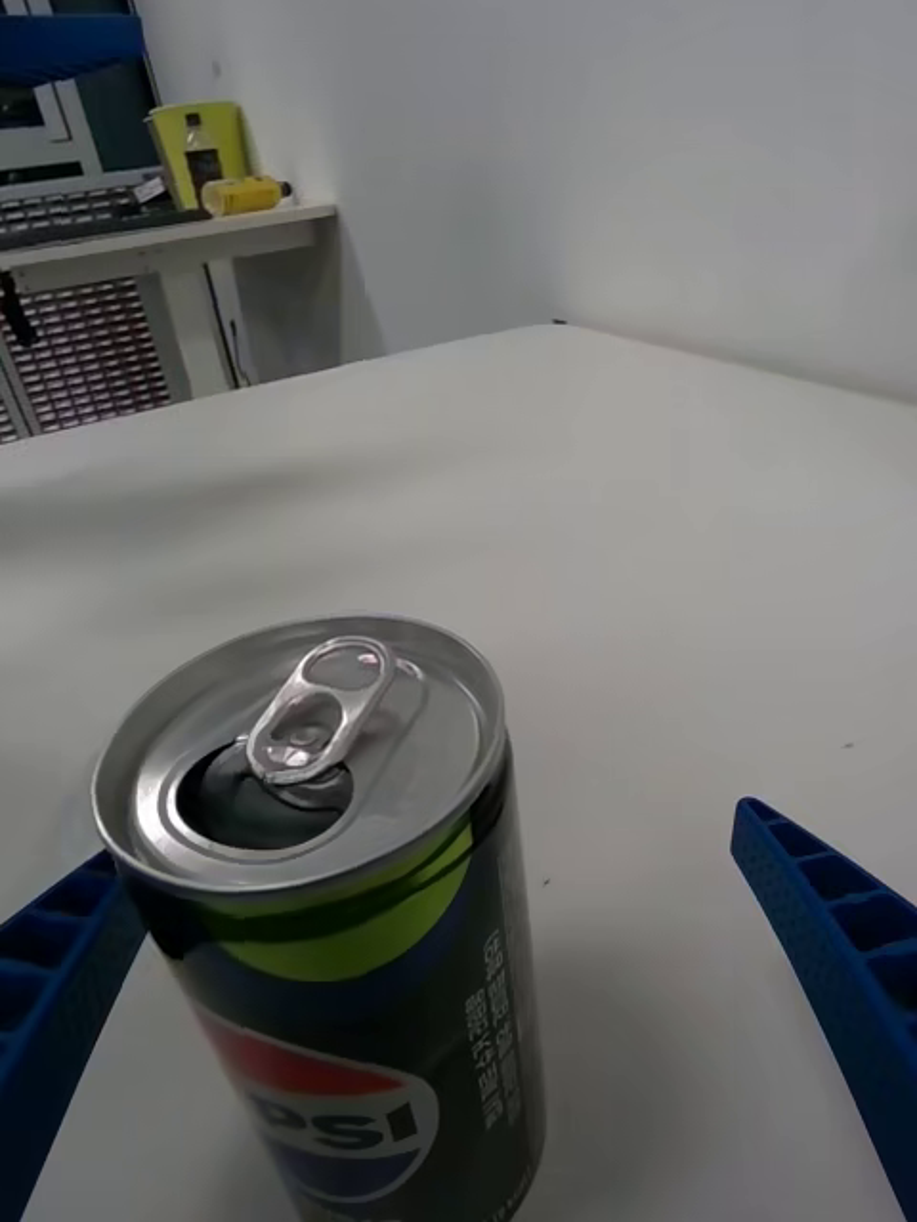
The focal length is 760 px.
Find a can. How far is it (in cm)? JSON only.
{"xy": [335, 863], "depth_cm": 7.8}
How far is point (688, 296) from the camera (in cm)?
62.7
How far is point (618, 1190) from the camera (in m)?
0.136
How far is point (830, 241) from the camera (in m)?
0.491
